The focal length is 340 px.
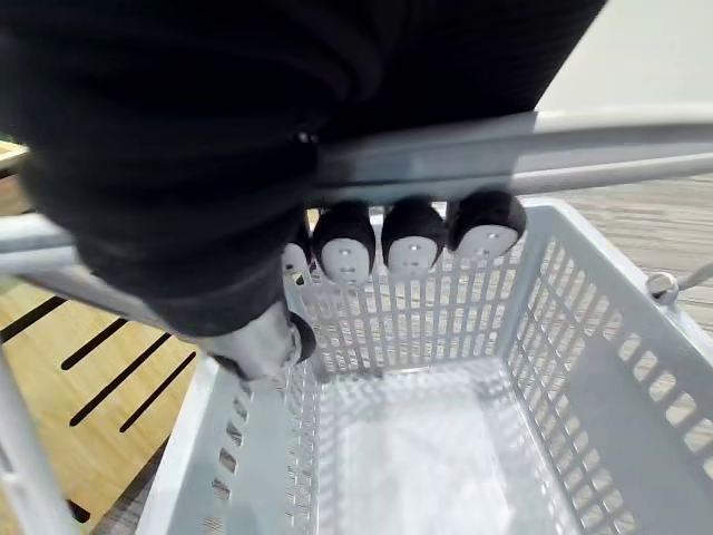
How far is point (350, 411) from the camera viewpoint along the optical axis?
362 mm

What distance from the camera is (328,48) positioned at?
0.05 m

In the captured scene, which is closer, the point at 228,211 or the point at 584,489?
the point at 228,211

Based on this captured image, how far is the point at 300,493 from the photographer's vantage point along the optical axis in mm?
271

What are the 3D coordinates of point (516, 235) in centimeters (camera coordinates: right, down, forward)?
(4.2, -1.1, 8.3)

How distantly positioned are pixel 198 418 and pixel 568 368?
0.831 feet

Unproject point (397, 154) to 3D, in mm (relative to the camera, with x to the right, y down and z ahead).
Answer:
(11, -29, 76)

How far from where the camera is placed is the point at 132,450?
71.4cm

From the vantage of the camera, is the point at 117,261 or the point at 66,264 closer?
the point at 117,261

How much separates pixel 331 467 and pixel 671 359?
0.27m

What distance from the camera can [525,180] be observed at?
8.0 cm

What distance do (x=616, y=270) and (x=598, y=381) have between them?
0.250ft

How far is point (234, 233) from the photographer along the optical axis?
0.06 m

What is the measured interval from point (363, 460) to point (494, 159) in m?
0.33

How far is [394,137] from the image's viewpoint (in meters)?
0.07

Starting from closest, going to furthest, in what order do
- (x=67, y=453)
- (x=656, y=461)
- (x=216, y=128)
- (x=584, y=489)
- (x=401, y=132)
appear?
1. (x=216, y=128)
2. (x=401, y=132)
3. (x=656, y=461)
4. (x=584, y=489)
5. (x=67, y=453)

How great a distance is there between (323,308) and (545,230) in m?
0.20

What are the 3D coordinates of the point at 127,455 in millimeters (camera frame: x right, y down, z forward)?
(-462, 368, 702)

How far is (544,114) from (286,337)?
0.08 m

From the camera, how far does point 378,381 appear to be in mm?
389

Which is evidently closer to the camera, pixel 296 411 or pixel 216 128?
pixel 216 128

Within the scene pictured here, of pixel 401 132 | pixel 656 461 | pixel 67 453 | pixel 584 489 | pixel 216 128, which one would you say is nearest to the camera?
pixel 216 128

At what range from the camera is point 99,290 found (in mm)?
103
